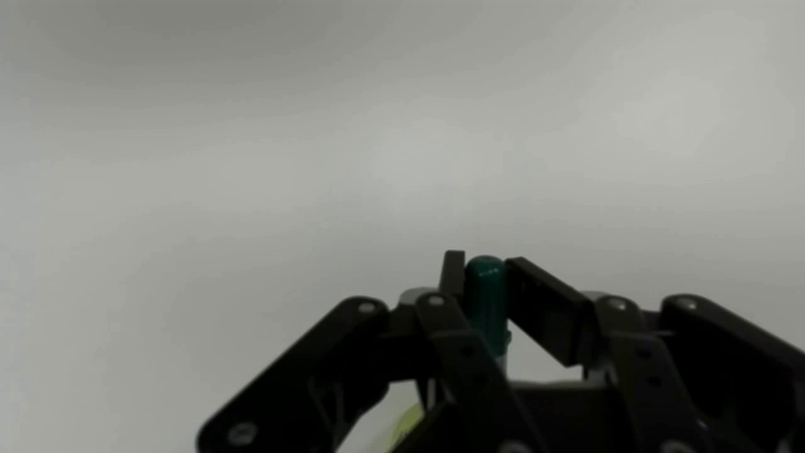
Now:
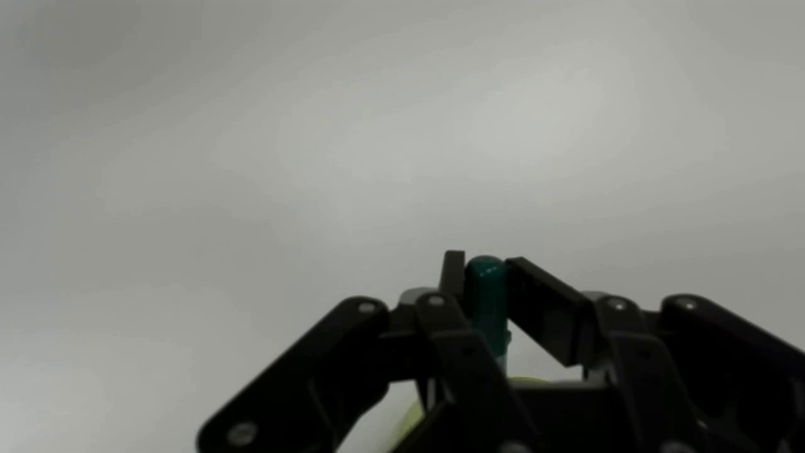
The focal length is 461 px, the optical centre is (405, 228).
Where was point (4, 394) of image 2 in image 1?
[88, 303]
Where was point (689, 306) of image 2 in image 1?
on the gripper
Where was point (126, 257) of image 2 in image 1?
[203, 210]
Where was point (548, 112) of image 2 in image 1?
[625, 157]
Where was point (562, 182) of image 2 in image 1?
[618, 233]
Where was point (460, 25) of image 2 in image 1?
[561, 46]
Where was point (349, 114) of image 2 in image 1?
[427, 118]
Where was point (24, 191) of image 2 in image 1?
[130, 131]
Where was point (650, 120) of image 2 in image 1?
[732, 189]
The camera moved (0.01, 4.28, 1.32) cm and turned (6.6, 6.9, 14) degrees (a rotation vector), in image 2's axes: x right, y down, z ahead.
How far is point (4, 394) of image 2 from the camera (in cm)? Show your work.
In image 1: (88, 303)
Lens distortion: small
Corrected for the turn = (88, 303) rotated by (-6.6, -6.9, -14) degrees = (24, 462)
Shift in y = 462 − 394 = 68 px
Pixels from centre = 462 − 228 = 234 px
Depth = (focal length × move down − pixels from centre × move ahead) / shift = (461 × 4.28 − 234 × 1.32) / 68 = (1973.08 − 308.88) / 68 = 1664.2 / 68 = 24.5 cm
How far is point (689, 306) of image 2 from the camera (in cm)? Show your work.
In image 1: it moves with the camera, so can't triangulate
Estimated depth ≈ 12.2 cm
